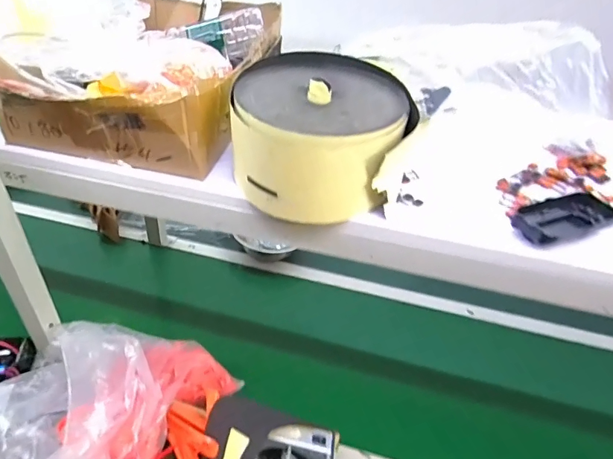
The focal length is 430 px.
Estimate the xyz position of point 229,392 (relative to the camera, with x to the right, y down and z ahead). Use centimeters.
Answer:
(-14.9, 30.9, 77.8)

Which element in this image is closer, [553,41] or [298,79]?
[298,79]

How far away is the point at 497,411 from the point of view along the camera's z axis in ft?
3.805

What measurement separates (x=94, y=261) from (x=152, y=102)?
2.839ft

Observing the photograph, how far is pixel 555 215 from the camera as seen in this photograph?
0.512m

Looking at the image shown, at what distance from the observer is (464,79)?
2.280 ft

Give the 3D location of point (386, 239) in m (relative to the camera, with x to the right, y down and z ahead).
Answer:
(0.083, 0.012, 0.491)

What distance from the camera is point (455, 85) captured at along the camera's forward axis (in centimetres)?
71.0

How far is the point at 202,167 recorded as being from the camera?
0.497 m

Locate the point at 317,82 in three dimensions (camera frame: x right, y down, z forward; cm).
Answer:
(0.7, -15.4, 46.5)

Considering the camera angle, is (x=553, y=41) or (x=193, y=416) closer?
(x=553, y=41)

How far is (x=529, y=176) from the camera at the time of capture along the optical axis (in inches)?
23.03

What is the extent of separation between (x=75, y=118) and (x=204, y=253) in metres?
0.711

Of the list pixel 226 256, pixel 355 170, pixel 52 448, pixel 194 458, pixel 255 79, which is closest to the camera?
pixel 355 170

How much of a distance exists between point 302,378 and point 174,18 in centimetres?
112.5

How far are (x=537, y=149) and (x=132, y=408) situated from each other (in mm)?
714

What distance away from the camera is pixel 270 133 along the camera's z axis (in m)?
0.408

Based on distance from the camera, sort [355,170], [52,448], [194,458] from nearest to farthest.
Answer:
[355,170] < [52,448] < [194,458]

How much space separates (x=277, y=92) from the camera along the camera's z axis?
472 mm

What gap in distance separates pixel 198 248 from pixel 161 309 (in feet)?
0.635

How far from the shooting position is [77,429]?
0.557 meters

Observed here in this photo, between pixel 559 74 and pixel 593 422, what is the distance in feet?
2.697
